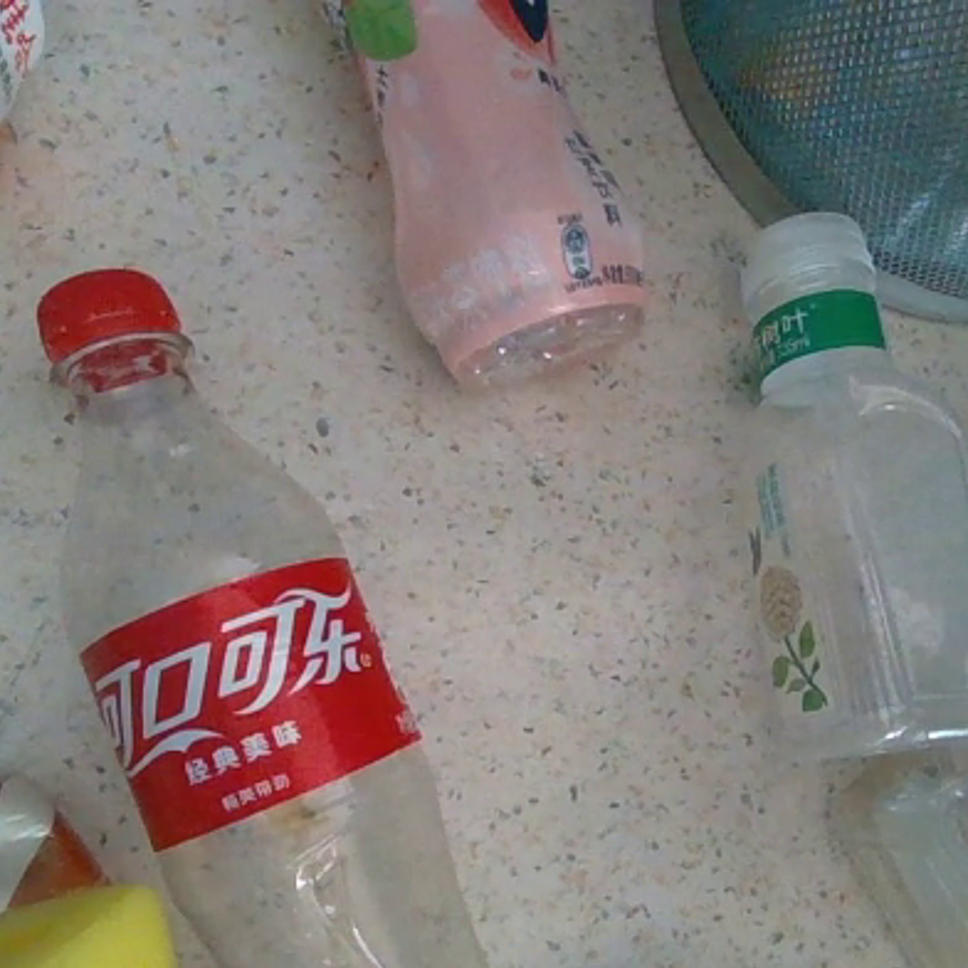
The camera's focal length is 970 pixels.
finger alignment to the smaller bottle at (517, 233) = 1.6 centimetres left, 4.4 centimetres up
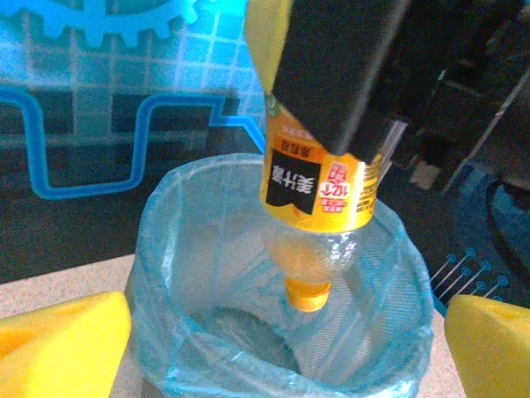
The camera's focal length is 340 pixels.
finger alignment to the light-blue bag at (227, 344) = 3.5 centimetres left, 10.5 centimetres down
